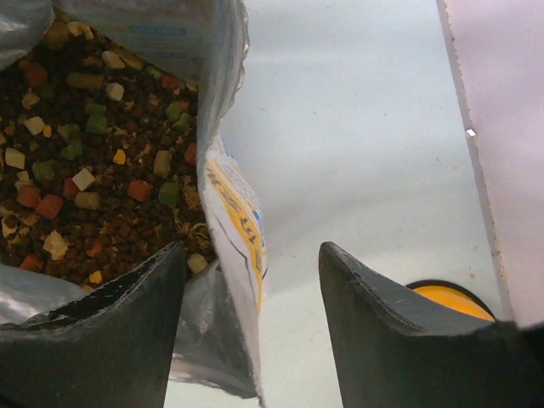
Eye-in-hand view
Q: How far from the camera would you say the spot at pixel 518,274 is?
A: Maybe 0.505 meters.
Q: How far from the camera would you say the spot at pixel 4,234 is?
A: Maybe 0.229 meters.
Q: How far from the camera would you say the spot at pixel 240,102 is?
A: Maybe 0.436 meters.
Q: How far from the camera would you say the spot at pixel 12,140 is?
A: Maybe 0.240 meters.
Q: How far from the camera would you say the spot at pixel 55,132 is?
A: Maybe 0.245 meters.
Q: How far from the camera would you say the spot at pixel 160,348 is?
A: Maybe 0.107 meters.
